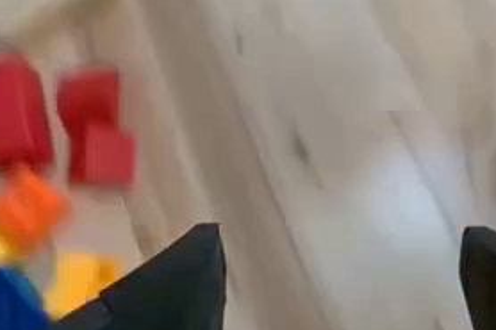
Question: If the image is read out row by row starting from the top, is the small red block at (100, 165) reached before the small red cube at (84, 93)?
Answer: no

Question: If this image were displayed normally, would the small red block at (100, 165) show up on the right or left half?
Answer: left

